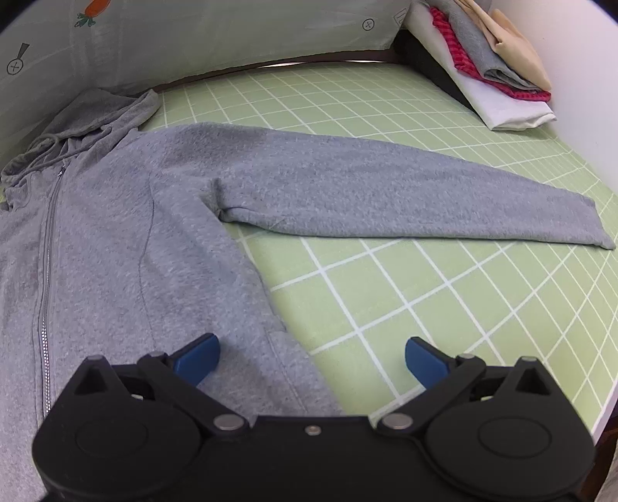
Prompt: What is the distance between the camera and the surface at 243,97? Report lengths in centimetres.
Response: About 36.7 centimetres from the camera.

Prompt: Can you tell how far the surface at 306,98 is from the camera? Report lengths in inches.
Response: About 14.6 inches.

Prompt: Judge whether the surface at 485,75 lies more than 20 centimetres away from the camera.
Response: Yep

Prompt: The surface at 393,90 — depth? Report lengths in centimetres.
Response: About 43.2 centimetres from the camera.

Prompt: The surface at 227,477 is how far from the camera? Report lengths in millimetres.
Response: It's 41 millimetres away.

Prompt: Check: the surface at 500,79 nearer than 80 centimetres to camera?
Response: Yep

